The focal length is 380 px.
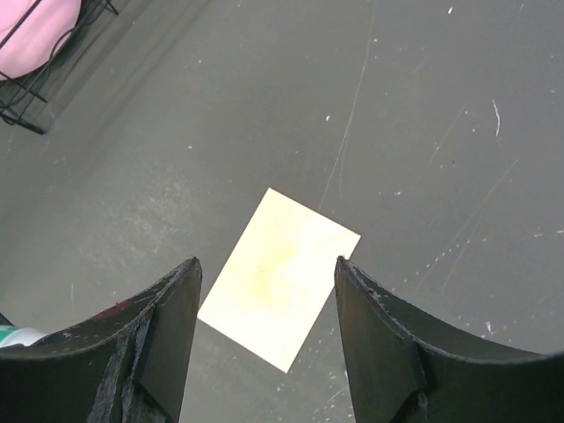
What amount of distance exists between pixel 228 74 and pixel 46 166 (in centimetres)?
24.6

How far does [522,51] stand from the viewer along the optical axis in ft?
1.357

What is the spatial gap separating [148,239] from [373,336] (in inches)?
14.56

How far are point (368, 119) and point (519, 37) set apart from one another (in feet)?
0.624

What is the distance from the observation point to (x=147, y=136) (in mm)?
440

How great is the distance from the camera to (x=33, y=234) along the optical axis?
43.5 centimetres

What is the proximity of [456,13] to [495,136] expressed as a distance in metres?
0.150

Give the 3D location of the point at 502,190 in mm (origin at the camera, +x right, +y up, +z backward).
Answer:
(230, 21, -392)

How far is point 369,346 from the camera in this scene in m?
0.097

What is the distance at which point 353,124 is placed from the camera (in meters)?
0.419

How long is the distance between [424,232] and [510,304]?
0.359 ft

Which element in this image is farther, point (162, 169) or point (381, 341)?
point (162, 169)

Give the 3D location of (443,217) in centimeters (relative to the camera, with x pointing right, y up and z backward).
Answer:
(17.0, -0.7, -39.4)

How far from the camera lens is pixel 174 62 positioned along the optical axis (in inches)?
17.77

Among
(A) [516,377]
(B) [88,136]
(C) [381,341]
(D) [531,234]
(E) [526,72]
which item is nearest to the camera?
(A) [516,377]

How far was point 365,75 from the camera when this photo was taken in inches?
16.78

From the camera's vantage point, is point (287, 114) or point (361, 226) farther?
point (287, 114)

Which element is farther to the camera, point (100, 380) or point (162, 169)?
point (162, 169)

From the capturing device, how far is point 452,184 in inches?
15.68

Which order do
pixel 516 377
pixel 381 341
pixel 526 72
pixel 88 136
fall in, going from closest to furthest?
pixel 516 377, pixel 381 341, pixel 526 72, pixel 88 136

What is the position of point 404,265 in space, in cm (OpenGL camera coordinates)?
(12.7, -5.6, -39.0)

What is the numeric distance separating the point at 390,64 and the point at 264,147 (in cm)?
17.0

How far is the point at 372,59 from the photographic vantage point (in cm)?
42.8
